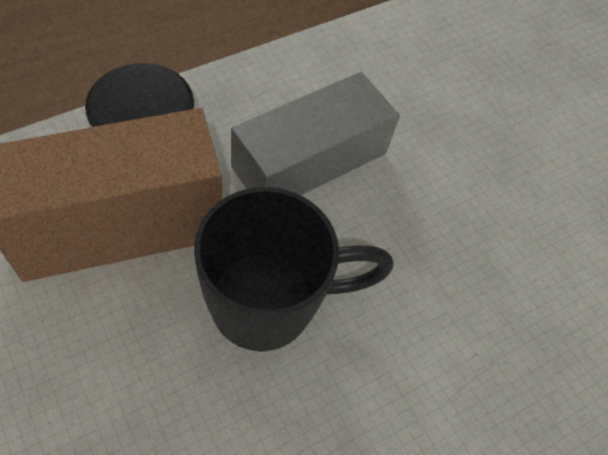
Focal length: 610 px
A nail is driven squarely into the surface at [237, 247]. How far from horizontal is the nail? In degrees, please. ~7°.
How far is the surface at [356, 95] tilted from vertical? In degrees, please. ~90°.
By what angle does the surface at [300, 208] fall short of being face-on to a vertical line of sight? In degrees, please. ~88°.
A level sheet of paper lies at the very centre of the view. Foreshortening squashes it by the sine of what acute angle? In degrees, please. ~59°.
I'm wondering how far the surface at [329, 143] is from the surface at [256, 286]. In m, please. ~0.12m.
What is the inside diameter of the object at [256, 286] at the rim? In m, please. ~0.08m.
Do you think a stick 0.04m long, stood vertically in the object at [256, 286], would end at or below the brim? Yes.
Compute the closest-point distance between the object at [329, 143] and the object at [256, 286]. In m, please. ~0.03m.
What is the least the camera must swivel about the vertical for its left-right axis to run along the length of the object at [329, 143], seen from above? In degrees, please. ~33°.
